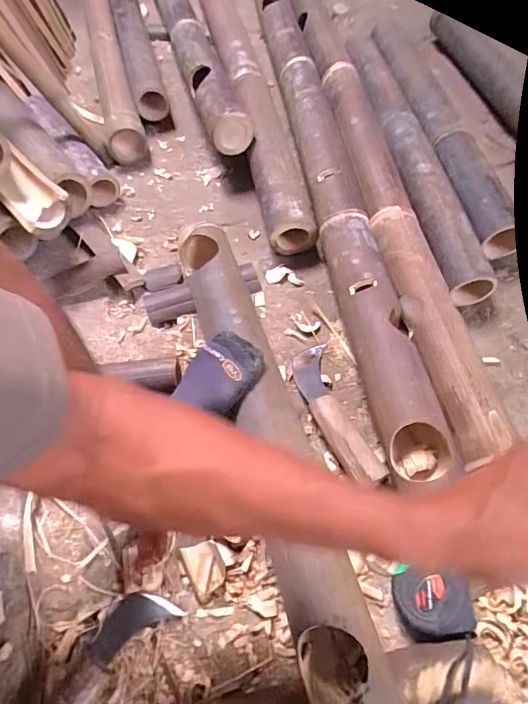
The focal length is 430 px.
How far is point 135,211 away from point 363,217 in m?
0.435

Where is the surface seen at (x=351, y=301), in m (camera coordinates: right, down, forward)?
(0.122, -0.070, 0.599)

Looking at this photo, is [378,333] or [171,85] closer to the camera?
[378,333]

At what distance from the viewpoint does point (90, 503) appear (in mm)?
281

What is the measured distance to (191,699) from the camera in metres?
0.453

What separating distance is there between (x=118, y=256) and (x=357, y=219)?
383 millimetres

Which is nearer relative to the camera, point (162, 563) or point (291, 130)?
point (162, 563)

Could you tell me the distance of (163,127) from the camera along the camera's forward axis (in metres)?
0.964

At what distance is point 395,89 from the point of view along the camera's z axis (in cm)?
80.0

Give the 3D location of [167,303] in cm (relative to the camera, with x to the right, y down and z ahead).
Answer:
(-15.5, -7.7, 69.0)

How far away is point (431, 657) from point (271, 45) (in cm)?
99.9

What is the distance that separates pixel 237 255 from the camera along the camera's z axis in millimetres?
757

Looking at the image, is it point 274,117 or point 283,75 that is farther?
point 283,75

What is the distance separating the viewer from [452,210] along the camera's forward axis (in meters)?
0.645

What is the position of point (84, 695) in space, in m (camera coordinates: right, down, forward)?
(-0.180, 0.343, 0.432)

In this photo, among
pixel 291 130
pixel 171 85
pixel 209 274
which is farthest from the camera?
pixel 171 85

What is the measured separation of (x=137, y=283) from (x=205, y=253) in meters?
0.127

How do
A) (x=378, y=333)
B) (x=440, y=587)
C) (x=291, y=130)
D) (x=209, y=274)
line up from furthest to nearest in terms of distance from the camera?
(x=291, y=130), (x=209, y=274), (x=378, y=333), (x=440, y=587)

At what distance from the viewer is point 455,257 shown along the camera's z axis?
1.995 ft

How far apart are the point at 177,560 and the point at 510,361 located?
0.514 meters

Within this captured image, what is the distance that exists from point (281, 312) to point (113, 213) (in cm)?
40.5

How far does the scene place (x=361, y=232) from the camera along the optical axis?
2.102ft

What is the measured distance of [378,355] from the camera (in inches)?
22.03
